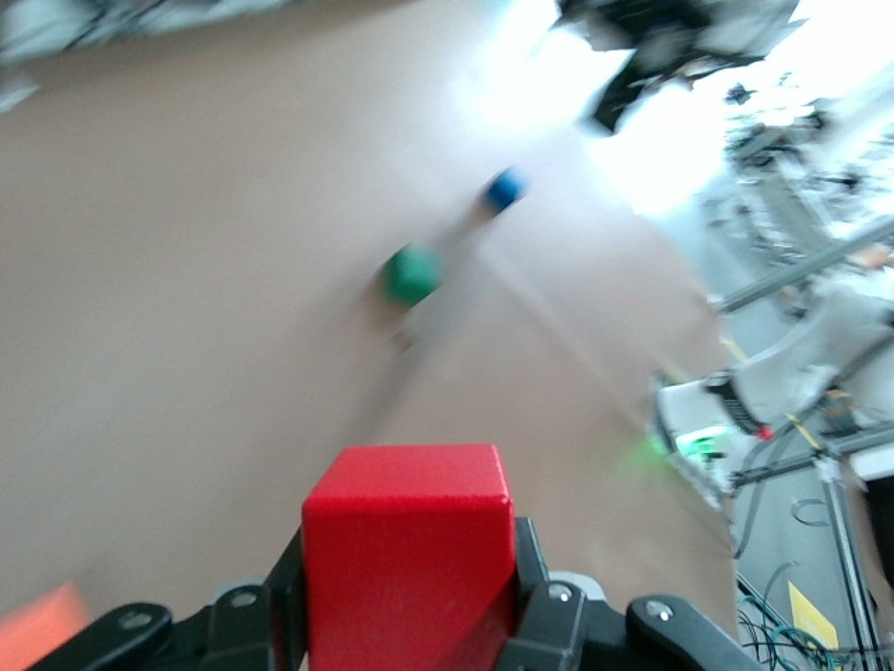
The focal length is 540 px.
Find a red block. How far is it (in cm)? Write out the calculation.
Location: (408, 527)
Endpoints: (305, 557), (514, 557)
Size in pixels = 514 - 305 = 209 px
Physical size ≈ 4.8 cm
Depth = focal length * physical size / size in pixels = 540 * 4.8 / 209 = 12.4 cm
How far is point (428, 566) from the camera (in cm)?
12.4
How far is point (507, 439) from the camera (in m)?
0.742
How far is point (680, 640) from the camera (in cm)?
9.7
